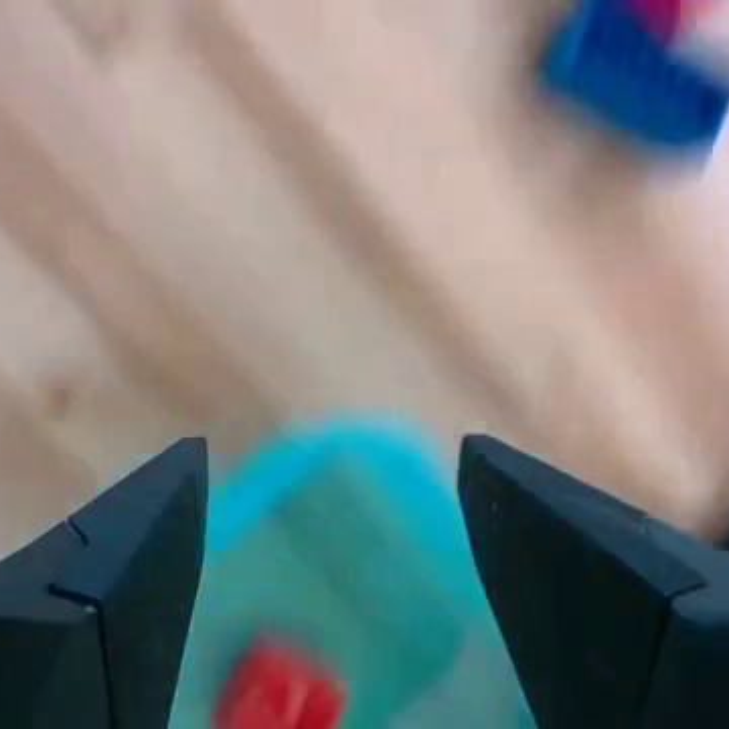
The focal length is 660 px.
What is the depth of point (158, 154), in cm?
22.2
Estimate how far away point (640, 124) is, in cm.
23.1
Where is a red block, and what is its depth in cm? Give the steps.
Pixel: (280, 685)
Edge pixels: (225, 685), (341, 685)
Apparent span = 341 - 225 = 116 px
Actual span ~ 4.0 cm
Distance = focal length * actual span / apparent span = 660 * 4.0 / 116 = 22.8 cm
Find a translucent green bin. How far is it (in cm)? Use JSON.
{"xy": [331, 547], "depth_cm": 23.5}
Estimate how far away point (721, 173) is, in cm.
26.3
